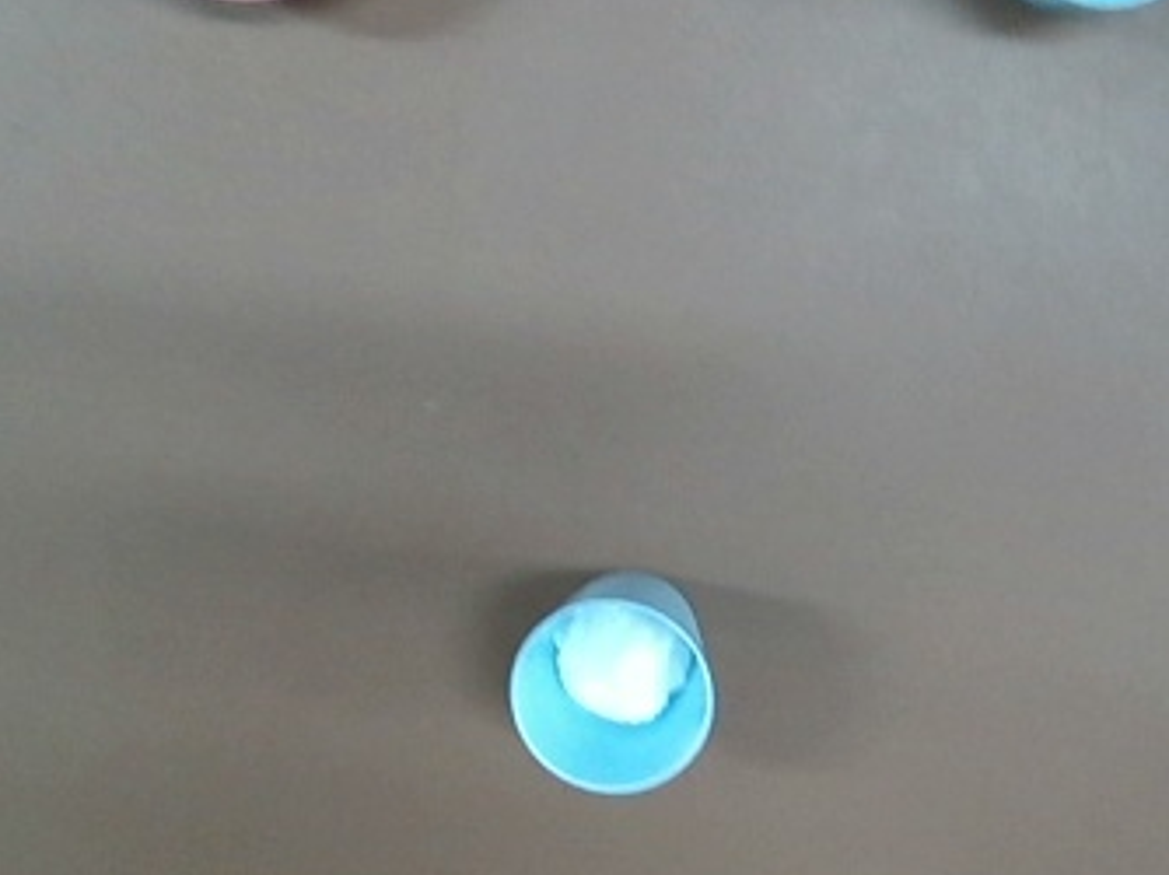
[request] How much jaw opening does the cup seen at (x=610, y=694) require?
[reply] 8.2 cm
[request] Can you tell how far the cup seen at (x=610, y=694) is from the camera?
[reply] 56.4 cm
